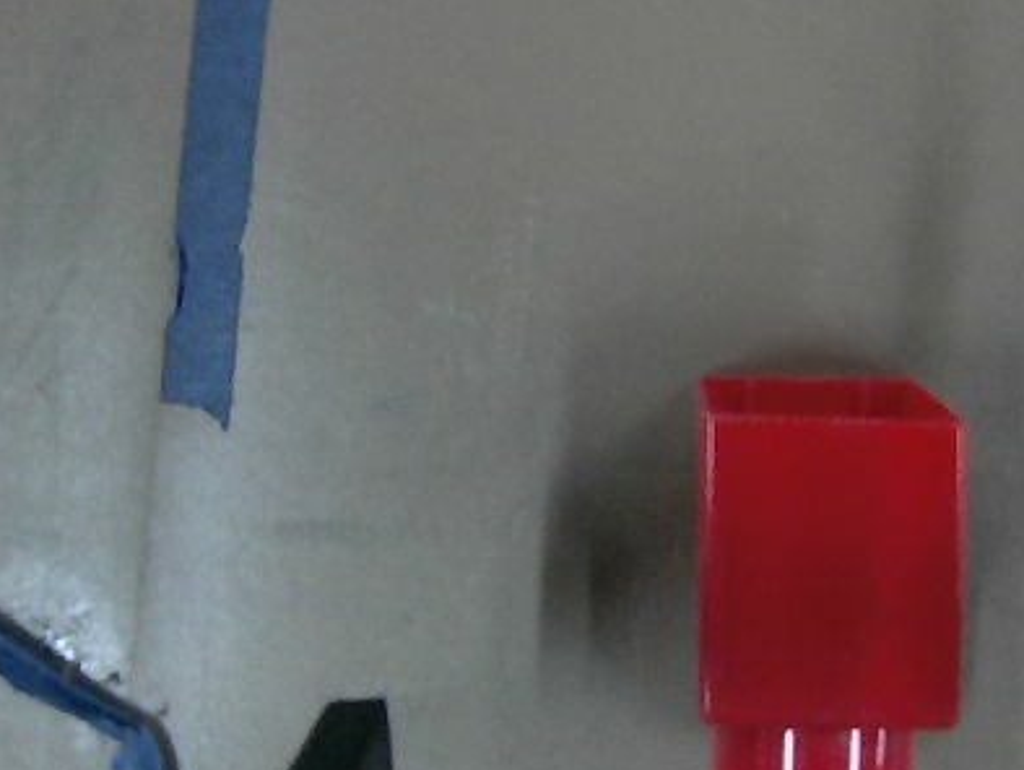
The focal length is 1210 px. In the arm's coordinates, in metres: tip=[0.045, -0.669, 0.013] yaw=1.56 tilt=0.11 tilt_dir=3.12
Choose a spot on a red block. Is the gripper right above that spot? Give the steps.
Red block: at (832, 610)
Going straight down, the gripper lands at: (751, 721)
Gap right in the picture: about 0.008 m
Gap up in the picture: about 0.020 m
Picture right, in the arm's axes = (cos(yaw), sin(yaw)) = (cos(1.56), sin(1.56)) = (0.011, 1.000)
Picture up, in the arm's axes = (-sin(yaw), cos(yaw)) = (-1.000, 0.011)
Move = gap right * picture right + gap up * picture up = 0.008 * (0.011, 1.000) + 0.020 * (-1.000, 0.011) = (-0.020, 0.008) m
Goal = tip + move = (0.045, -0.669) + (-0.020, 0.008) = (0.025, -0.661) m
Length of the move = sqrt((-0.020)^2 + 0.008^2) = 0.022 m
Lined up (within 0.02 m)? 0.022 >= 0.02, so no
